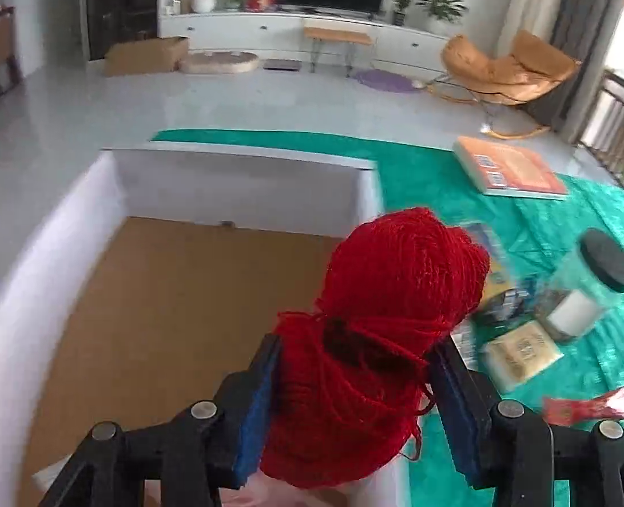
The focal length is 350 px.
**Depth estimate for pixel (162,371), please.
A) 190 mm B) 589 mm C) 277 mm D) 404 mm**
C) 277 mm

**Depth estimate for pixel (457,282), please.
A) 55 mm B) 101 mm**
B) 101 mm

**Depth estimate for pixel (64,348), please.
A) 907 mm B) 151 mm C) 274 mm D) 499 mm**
C) 274 mm

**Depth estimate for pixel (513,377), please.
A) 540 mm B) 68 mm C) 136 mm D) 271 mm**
D) 271 mm

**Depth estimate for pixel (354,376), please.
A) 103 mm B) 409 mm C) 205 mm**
A) 103 mm

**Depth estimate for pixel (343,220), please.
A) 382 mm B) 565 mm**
A) 382 mm

